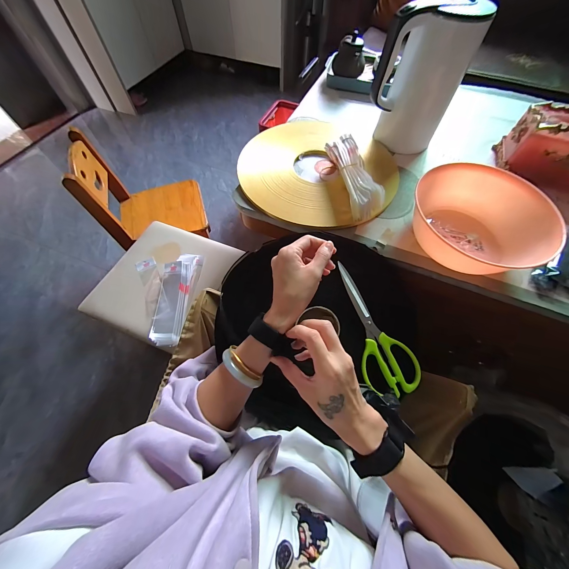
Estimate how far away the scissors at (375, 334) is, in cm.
43.4
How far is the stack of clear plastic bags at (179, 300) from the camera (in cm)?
62.1
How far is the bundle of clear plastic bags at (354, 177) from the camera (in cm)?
51.8
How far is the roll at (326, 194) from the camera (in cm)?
58.5
